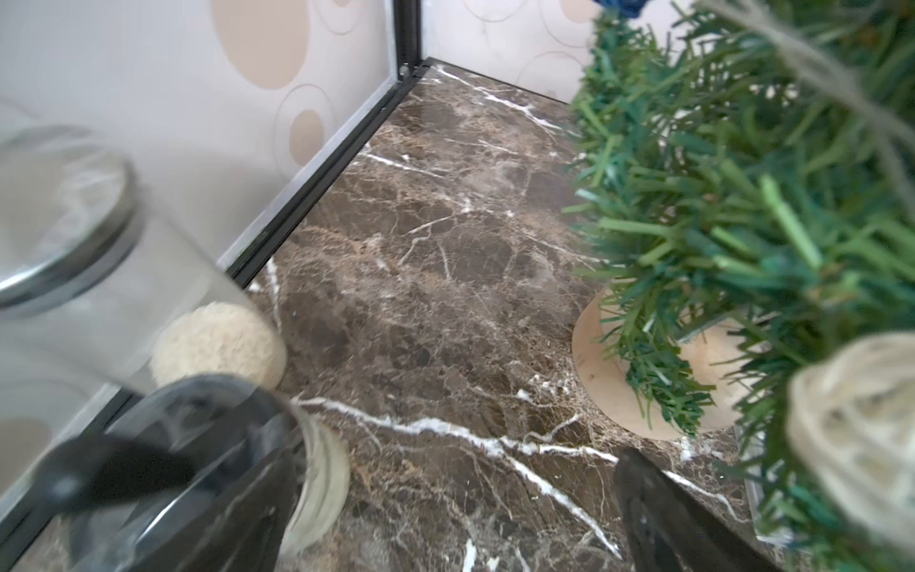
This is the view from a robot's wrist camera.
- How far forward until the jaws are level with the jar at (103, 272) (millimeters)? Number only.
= 31
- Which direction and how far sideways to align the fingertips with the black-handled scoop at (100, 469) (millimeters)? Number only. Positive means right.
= -80
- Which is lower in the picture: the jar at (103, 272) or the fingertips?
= The fingertips.
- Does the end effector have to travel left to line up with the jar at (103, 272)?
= Yes.
